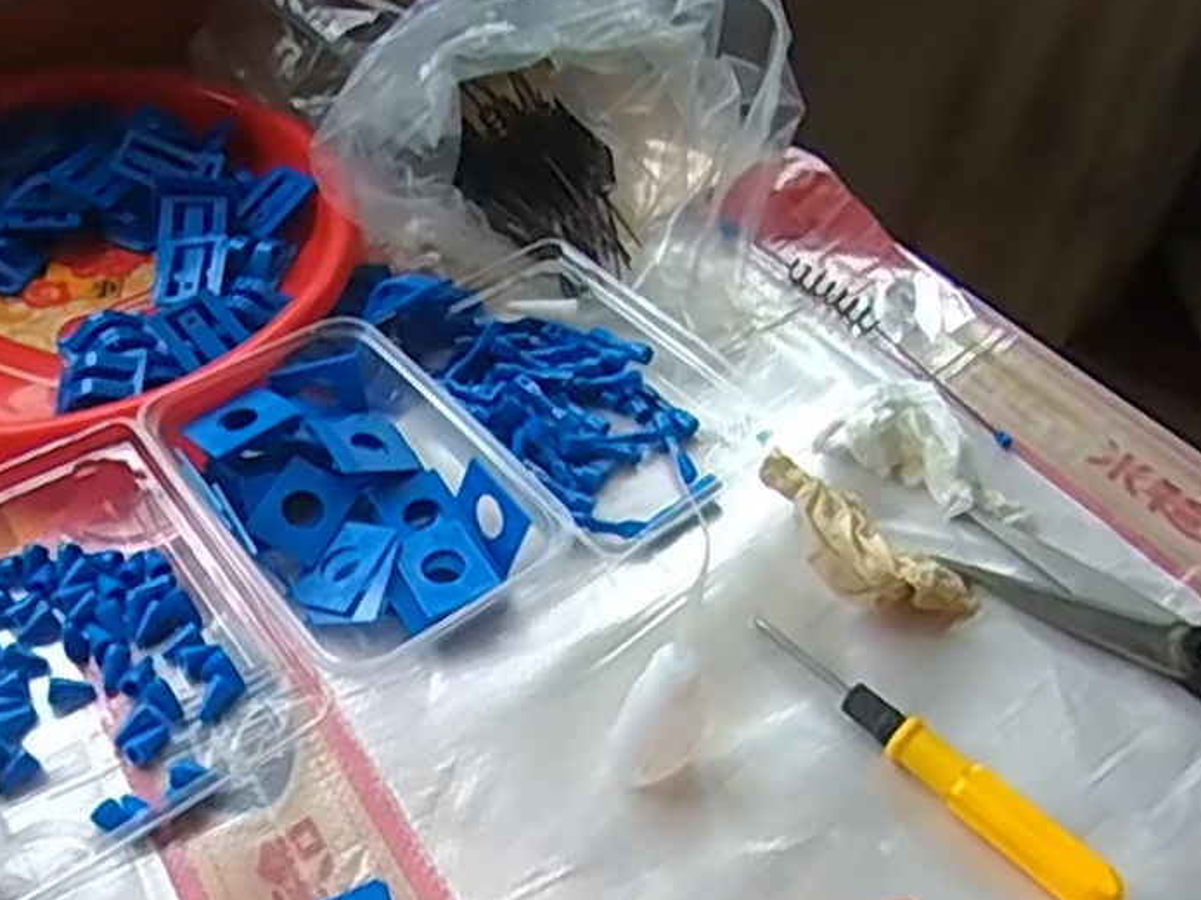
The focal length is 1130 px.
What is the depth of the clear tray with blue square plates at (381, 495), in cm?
46.6
